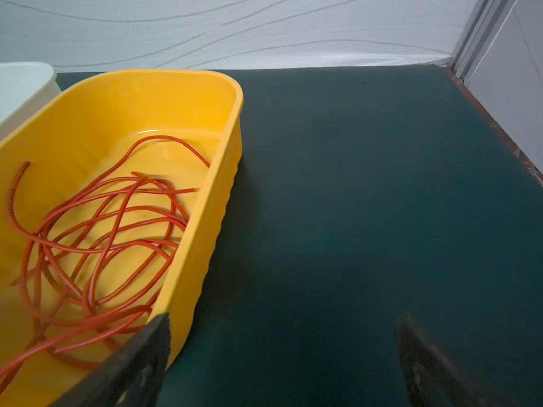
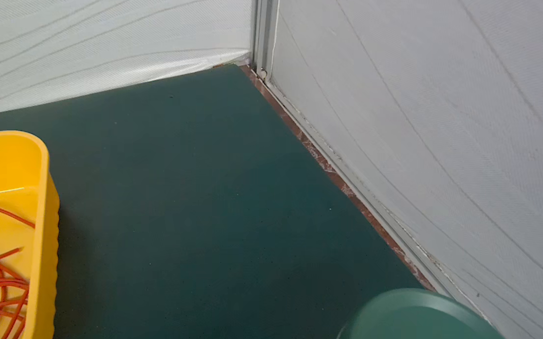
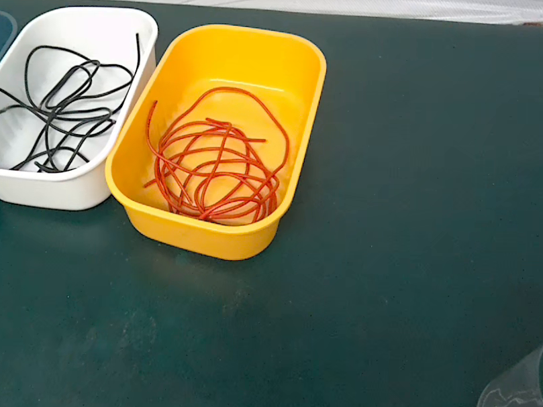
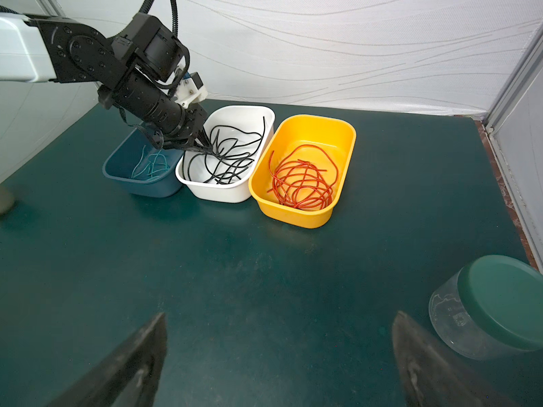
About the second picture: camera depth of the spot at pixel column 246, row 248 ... 31 cm
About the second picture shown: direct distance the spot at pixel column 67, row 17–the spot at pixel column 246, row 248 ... 37 cm
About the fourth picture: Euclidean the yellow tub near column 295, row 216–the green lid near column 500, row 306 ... 25 cm
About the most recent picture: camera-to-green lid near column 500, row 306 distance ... 21 cm
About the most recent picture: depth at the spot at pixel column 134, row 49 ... 31 cm
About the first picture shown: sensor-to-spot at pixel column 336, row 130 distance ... 26 cm
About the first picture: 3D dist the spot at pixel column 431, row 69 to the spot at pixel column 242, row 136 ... 30 cm
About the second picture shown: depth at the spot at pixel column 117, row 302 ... 26 cm
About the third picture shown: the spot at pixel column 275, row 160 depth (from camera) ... 47 cm
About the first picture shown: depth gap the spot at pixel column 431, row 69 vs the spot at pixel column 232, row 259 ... 14 cm
